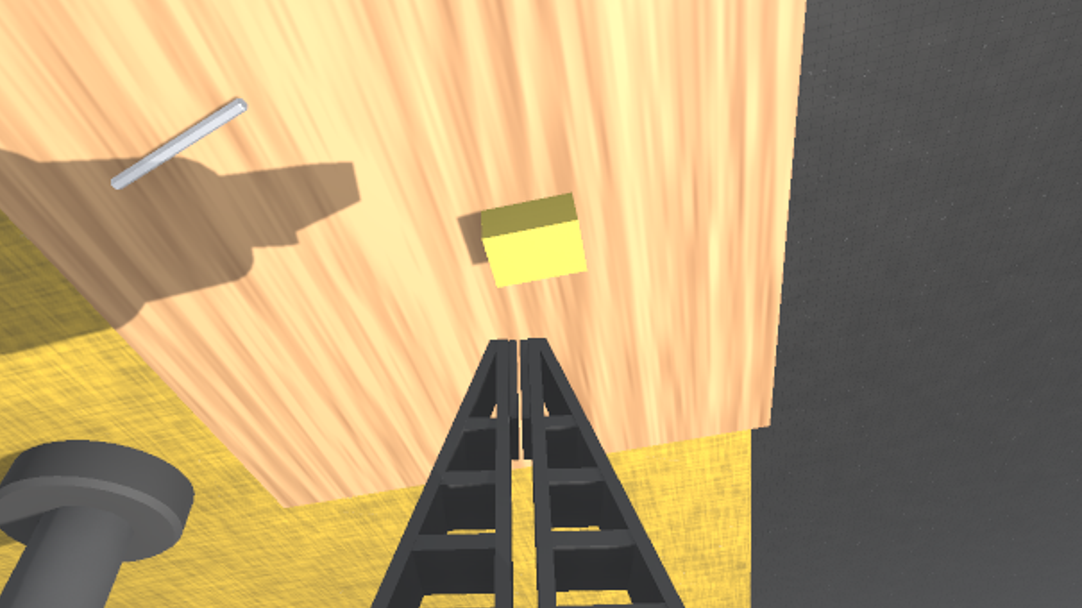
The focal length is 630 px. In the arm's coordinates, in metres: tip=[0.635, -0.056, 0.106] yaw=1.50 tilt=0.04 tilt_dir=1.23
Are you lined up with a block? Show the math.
Block: at (533, 240)
Spot straight below the gripper: (500, 142)
Gap right in the image ≈ 0.010 m
Gap up in the image ≈ -0.030 m
Image right, in the arm's axes = (cos(yaw), sin(yaw)) = (cos(1.50), sin(1.50)) = (0.071, 0.997)
Image up, in the arm's axes = (-sin(yaw), cos(yaw)) = (-0.997, 0.071)
Move = gap right × image right + gap up × image up = 0.010 × (0.071, 0.997) + (-0.030) × (-0.997, 0.071) = (0.031, 0.008) m
Goal = tip + move = (0.635, -0.056) + (0.031, 0.008) = (0.666, -0.048) m
Distance to move = √(0.031² + 0.008²) = 0.032 m
Lined up (within 0.02 m)? 0.032 ≥ 0.02, so no
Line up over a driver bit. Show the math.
Driver bit: at (179, 143)
Spot straight below the gripper: (500, 142)
Gap right in the image ≈ -0.104 m
Gap up in the image ≈ 0.008 m
Image right, in the arm's axes = (cos(yaw), sin(yaw)) = (cos(1.50), sin(1.50)) = (0.071, 0.997)
Image up, in the arm's axes = (-sin(yaw), cos(yaw)) = (-0.997, 0.071)
Move = gap right × image right + gap up × image up = -0.104 × (0.071, 0.997) + 0.008 × (-0.997, 0.071) = (-0.015, -0.103) m
Goal = tip + move = (0.635, -0.056) + (-0.015, -0.103) = (0.620, -0.159) m
Distance to move = √((-0.015)² + (-0.103)²) = 0.104 m
Already lined up (within 0.02 m)? 0.104 ≥ 0.02, so no
